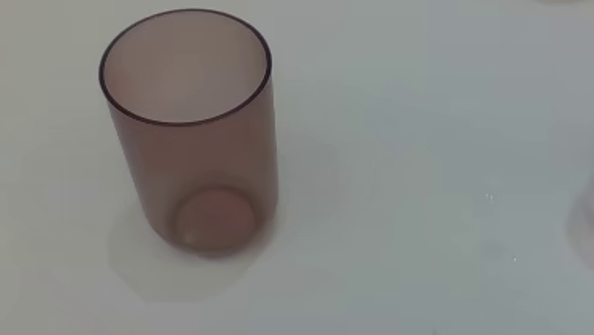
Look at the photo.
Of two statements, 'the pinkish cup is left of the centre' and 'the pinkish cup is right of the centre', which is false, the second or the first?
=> The second
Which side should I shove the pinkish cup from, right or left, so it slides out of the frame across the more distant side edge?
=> Left
